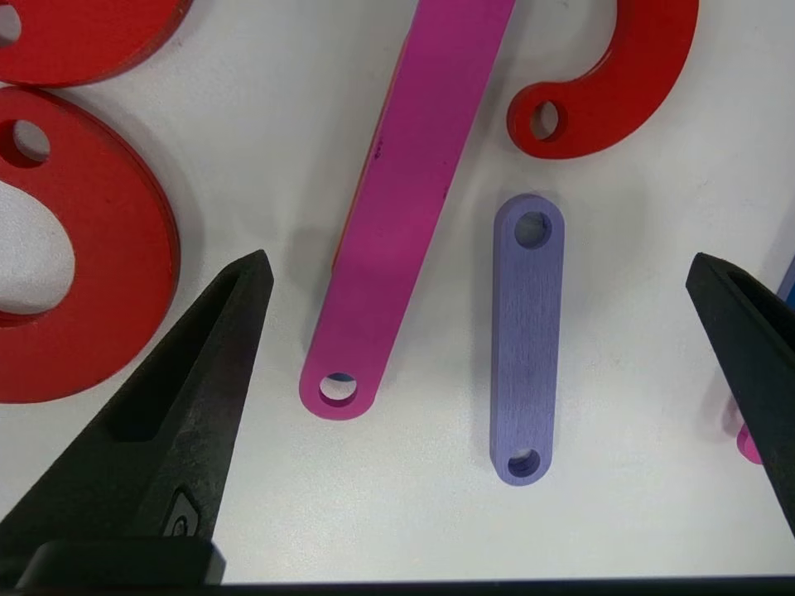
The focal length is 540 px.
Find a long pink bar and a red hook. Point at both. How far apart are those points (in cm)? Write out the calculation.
Long pink bar: pixel (451, 46), depth ≈ 11.6 cm
Red hook: pixel (605, 102), depth ≈ 13.2 cm
Difference across the image ≈ 3.9 cm
Depth difference = 13.2 − 11.6 = 1.6 cm
Straight-line distance = √(difference across the image² + depth difference²) = √(3.9² + 1.6²) = 4.2 cm
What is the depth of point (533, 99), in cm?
12.8
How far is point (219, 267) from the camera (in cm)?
13.2
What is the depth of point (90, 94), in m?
0.115
